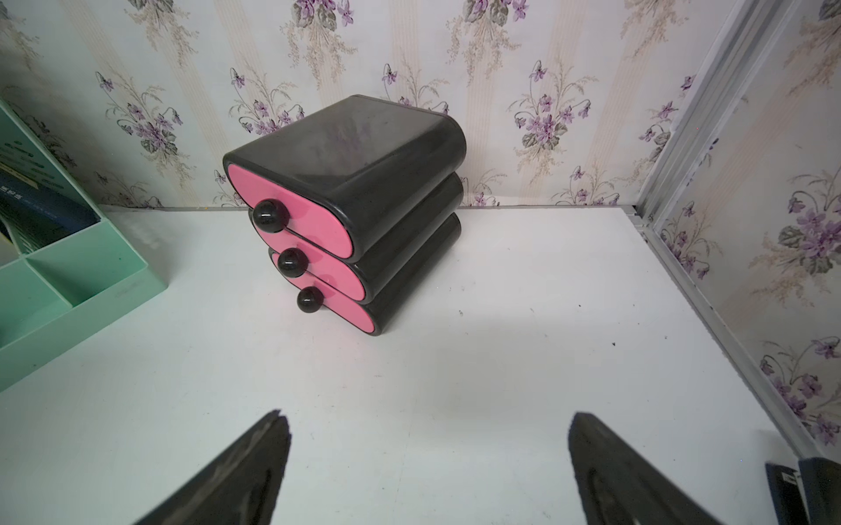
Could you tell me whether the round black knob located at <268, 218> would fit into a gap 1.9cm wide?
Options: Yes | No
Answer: No
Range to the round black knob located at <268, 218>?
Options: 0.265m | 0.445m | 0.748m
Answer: 0.265m
